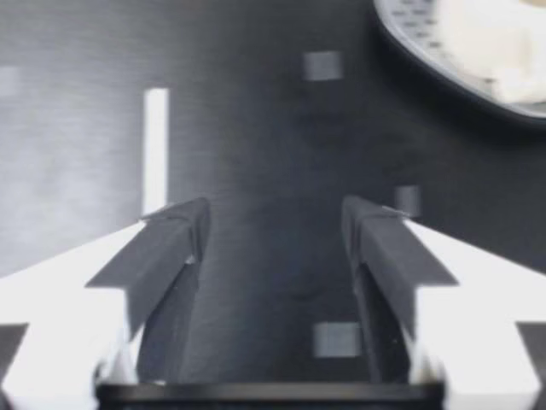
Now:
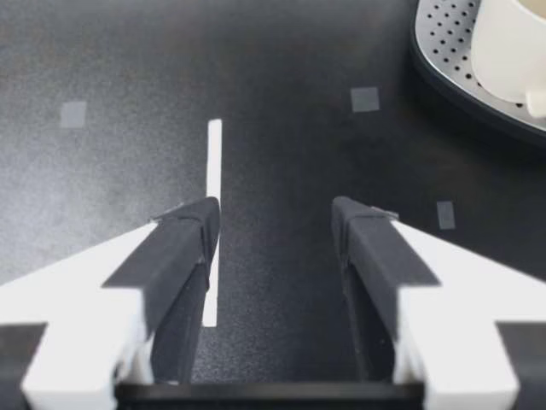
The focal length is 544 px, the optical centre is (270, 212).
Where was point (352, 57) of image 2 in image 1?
[311, 14]
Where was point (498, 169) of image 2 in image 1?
[467, 149]
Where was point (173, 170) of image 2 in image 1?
[111, 147]
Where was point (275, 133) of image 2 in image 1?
[222, 105]
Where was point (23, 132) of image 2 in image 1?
out of view
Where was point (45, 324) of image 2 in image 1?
on the gripper
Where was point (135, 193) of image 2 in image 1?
[70, 173]
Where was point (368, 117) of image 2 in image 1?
[326, 87]
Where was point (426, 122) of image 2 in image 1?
[390, 93]
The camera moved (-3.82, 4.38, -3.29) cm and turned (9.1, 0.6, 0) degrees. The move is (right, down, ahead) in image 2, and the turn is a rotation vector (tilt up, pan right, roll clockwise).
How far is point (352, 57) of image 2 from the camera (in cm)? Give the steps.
Match in image 1: (311, 14)
Lens distortion: small
With the camera's turn undone = (311, 14) rotated by (-9.1, -0.6, 0) degrees = (304, 107)
Parallax in y = 107 - 57 = 50 px
Pixels from centre = 107 - 212 = -105 px
Depth = (focal length * move down - pixels from centre * move ahead) / parallax = (544 * 4.38 - (-105) * (-3.29)) / 50 = (2382.72 - 345.45) / 50 = 2037.27 / 50 = 40.7 cm
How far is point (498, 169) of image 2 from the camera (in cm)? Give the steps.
Match in image 1: (467, 149)
Lens distortion: small
With the camera's turn undone = (467, 149) rotated by (-9.1, -0.6, 0) degrees = (459, 236)
Parallax in y = 236 - 169 = 67 px
Pixels from centre = 236 - 212 = 24 px
Depth = (focal length * move down - pixels from centre * move ahead) / parallax = (544 * 4.38 - 24 * (-3.29)) / 67 = (2382.72 - (-78.96)) / 67 = 2461.68 / 67 = 36.7 cm
